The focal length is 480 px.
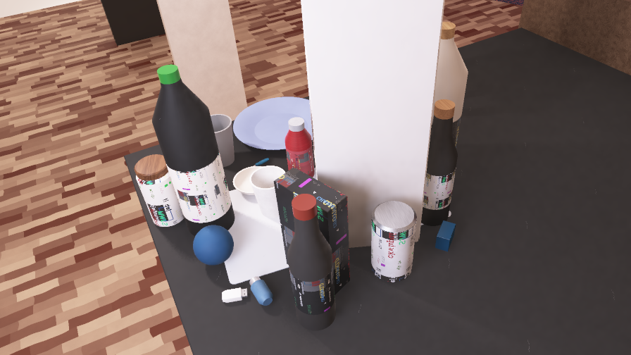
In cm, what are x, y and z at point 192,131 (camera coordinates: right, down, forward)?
(-18.5, -6.9, 72.5)

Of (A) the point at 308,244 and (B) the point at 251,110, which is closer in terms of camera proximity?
(A) the point at 308,244

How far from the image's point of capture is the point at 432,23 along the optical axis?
0.58m

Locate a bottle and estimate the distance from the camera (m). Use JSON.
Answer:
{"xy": [440, 165], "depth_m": 0.765}

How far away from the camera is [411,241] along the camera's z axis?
71.8 centimetres

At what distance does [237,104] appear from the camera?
247.3 centimetres

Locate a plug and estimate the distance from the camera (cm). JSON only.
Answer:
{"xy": [260, 291], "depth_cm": 74.1}

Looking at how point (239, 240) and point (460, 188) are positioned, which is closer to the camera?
point (239, 240)

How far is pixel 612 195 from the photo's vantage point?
2.898 feet

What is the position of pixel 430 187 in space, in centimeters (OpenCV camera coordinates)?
(19.0, 1.7, 79.8)

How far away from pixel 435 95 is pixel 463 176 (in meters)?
0.23

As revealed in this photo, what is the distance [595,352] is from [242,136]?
0.76m

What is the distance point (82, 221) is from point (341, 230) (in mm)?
1905

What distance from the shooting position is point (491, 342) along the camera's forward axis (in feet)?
2.22

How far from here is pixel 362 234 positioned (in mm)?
808

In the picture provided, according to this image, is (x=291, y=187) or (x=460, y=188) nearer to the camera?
(x=291, y=187)

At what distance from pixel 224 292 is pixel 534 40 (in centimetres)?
114.0

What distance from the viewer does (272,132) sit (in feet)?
3.62

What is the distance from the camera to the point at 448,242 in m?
0.79
